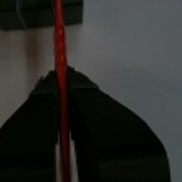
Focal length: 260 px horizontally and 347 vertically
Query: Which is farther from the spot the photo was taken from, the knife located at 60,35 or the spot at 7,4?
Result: the spot at 7,4
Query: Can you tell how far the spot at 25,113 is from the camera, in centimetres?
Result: about 9.4 centimetres
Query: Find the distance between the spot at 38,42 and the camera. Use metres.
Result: about 0.178 metres
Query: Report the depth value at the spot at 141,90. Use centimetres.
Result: about 18.1 centimetres
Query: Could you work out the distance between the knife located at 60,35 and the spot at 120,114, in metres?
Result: about 0.044 metres
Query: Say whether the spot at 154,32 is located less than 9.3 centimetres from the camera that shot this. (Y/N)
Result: N
